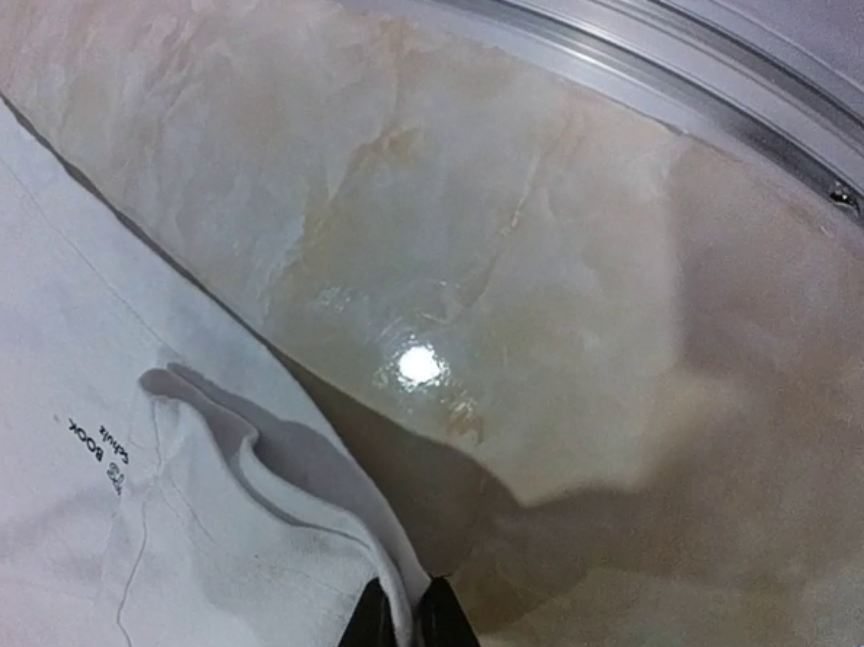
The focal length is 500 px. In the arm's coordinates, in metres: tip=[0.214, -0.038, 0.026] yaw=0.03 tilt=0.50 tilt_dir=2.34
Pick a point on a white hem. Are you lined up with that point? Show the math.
White hem: at (297, 499)
Going straight down, the gripper lands at: (406, 599)
Error right in the image ≈ -0.028 m
Error up in the image ≈ 0.017 m
Image right, in the arm's axes = (cos(yaw), sin(yaw)) = (cos(0.03), sin(0.03)) = (1.000, 0.030)
Image up, in the arm's axes = (-sin(yaw), cos(yaw)) = (-0.030, 1.000)
Move = error right × image right + error up × image up = -0.028 × (1.000, 0.030) + 0.017 × (-0.030, 1.000) = (-0.029, 0.016) m
Target = tip + move = (0.214, -0.038) + (-0.029, 0.016) = (0.185, -0.022) m
Distance to move = √((-0.029)² + 0.016²) = 0.033 m
Lined up (within 0.02 m)? 0.033 ≥ 0.02, so no
